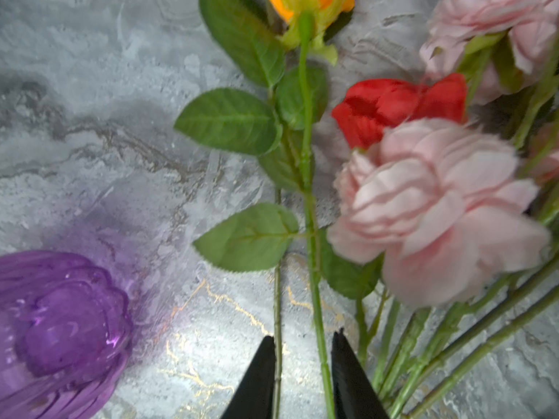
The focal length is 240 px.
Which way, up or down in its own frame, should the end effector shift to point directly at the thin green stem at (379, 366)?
Down
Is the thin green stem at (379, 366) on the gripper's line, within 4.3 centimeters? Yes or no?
No
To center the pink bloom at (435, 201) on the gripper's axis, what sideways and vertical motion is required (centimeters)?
Right by 4.4 centimeters and up by 5.4 centimeters
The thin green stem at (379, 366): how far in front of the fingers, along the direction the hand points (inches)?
About 1.7 inches
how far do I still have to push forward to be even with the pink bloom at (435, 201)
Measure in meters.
About 0.015 meters
